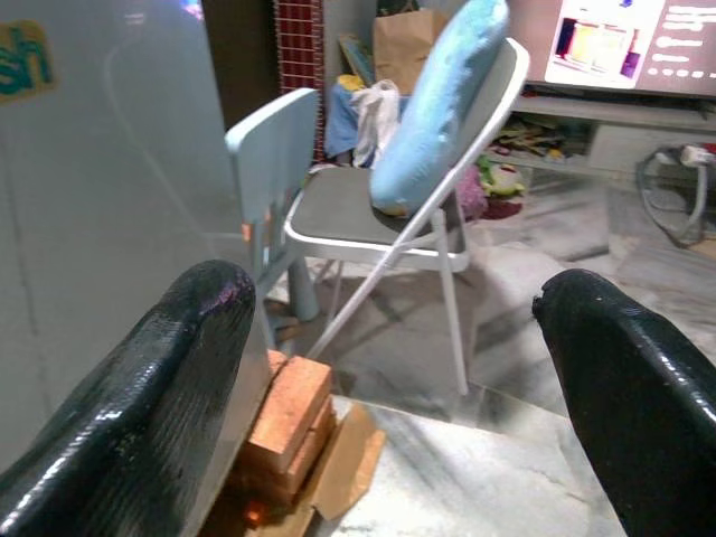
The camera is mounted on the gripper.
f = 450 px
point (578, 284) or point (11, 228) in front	point (578, 284)
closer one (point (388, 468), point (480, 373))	point (388, 468)
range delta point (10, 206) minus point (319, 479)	-0.505 meters
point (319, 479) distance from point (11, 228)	0.678 meters
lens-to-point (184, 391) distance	0.066 meters
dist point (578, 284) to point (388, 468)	0.926 meters
